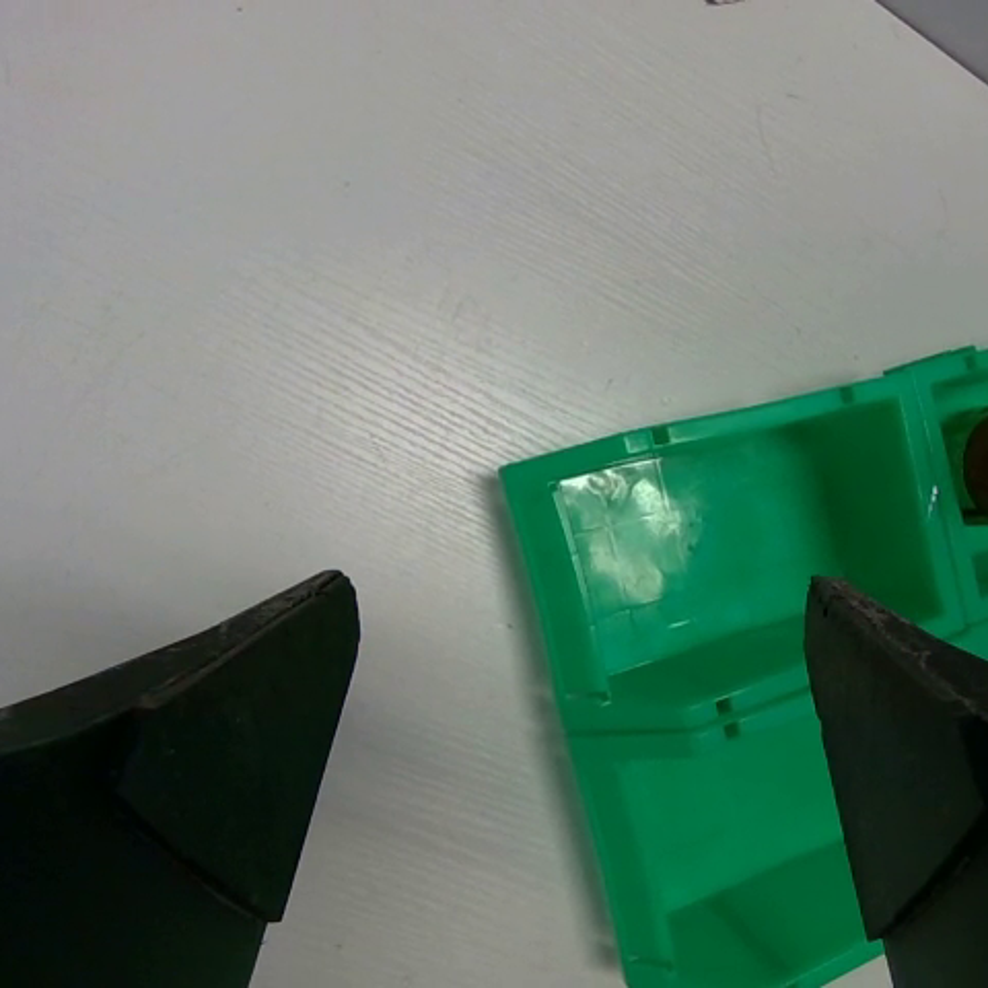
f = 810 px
> Where does the green four-compartment plastic tray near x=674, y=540 sit, left or right, with respect to the gripper?
right
> Along the direction of approach, how far does the green four-compartment plastic tray lie ahead of the tips? Round it. Say it as you would aloud.
sixteen centimetres
